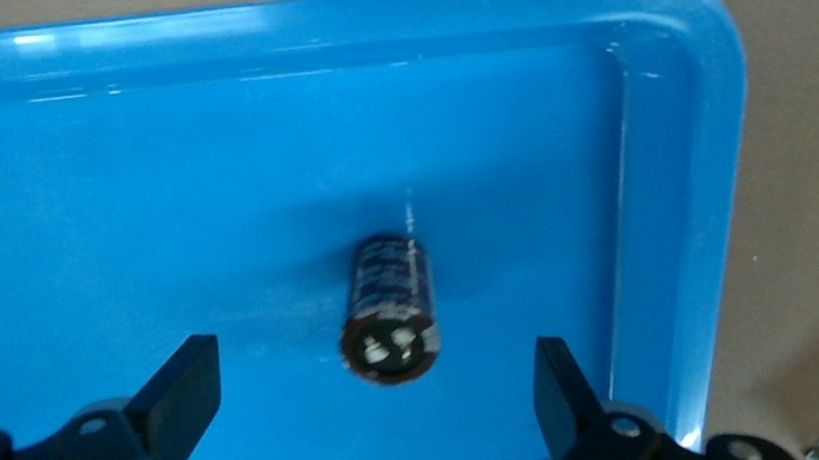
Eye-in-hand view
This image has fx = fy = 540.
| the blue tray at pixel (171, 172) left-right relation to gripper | left |
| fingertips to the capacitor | 2.2 cm |
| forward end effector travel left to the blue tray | 2.7 cm |
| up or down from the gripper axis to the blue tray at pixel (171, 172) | up |
